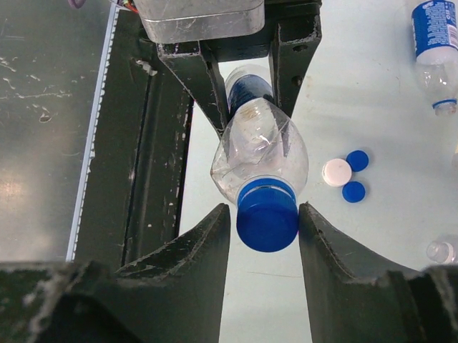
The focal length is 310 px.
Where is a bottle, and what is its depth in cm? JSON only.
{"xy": [260, 160], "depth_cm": 17.2}
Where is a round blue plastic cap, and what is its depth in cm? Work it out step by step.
Position in the image: (267, 212)
Endpoints: (267, 187), (267, 251)
Span in the image = 251 - 187 = 64 px
True span ~ 3.0 cm
Distance from the camera = focal length * true span / span in the image = 310 * 3.0 / 64 = 14.5 cm
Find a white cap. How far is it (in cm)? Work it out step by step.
Position in the image: (336, 171)
Endpoints: (322, 172), (351, 172)
Span in the image = 351 - 322 = 29 px
True span ~ 4.2 cm
Distance from the camera = focal length * true span / span in the image = 310 * 4.2 / 29 = 44.9 cm
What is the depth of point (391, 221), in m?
0.439
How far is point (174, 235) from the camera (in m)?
0.406
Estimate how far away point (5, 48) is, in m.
0.418
